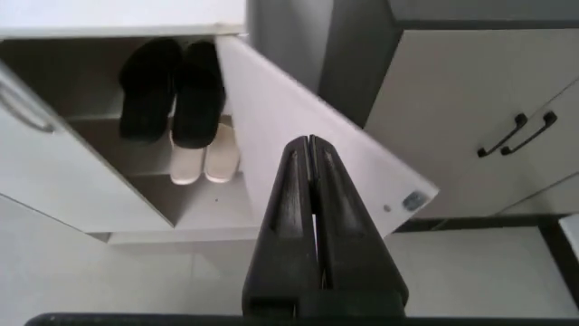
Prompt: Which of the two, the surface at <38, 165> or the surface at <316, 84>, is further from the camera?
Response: surface at <316, 84>

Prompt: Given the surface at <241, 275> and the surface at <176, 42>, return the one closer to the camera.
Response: surface at <176, 42>

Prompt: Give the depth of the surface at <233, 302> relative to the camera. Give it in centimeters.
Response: 98.8

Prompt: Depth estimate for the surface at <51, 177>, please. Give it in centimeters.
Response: 58.7

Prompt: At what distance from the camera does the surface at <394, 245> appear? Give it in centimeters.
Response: 110.9

